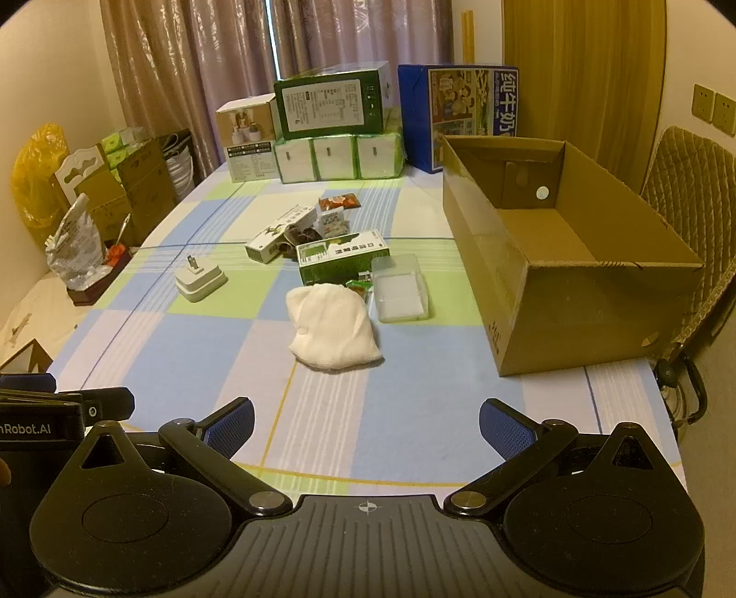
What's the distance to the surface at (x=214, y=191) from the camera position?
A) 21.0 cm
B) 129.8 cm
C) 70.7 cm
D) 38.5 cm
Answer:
C)
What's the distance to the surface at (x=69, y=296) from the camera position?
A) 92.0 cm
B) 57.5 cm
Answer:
A)
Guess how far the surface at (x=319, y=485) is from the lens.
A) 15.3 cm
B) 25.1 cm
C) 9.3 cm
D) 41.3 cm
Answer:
B)
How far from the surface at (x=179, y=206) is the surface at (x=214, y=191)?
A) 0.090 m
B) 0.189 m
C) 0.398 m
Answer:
A)
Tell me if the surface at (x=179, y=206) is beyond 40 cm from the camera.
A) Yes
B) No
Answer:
A)
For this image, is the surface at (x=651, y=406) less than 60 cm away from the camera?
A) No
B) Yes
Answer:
B)
